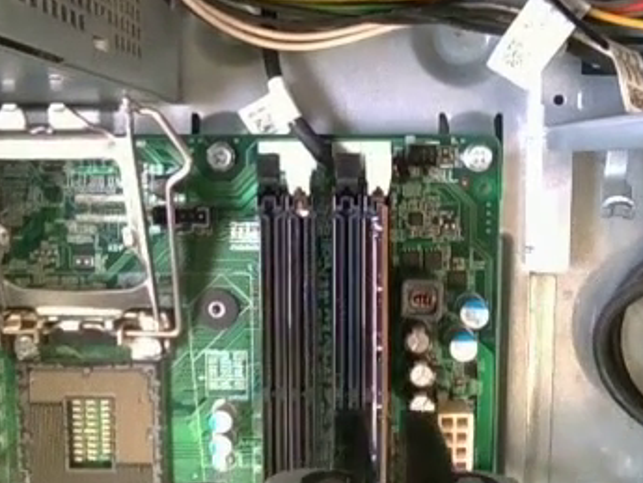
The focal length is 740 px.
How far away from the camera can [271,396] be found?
0.209 meters

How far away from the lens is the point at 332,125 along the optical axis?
0.215 m

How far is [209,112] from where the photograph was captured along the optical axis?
21.7 cm

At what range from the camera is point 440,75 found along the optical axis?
0.214 metres

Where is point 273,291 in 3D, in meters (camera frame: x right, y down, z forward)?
(-0.013, 0.014, 0.206)

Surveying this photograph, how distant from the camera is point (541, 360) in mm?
226

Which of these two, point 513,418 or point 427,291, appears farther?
point 513,418

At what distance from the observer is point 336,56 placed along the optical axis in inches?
8.39

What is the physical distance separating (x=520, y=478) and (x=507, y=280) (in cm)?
6.2

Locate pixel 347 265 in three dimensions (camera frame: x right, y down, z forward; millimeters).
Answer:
(7, 6, 192)

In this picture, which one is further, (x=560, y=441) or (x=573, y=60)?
(x=560, y=441)

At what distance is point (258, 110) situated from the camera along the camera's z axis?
213mm

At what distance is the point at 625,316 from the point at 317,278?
3.76 inches

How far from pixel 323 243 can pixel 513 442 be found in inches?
3.54

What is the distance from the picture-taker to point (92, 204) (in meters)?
0.210

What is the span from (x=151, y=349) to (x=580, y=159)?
138 millimetres

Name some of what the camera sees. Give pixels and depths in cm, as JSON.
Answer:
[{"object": "white latches", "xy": [364, 166], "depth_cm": 19.1}, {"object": "open processor socket", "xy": [84, 429], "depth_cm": 21.8}, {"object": "ram", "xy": [383, 338], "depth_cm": 19.3}]

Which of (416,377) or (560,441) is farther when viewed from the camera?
(560,441)
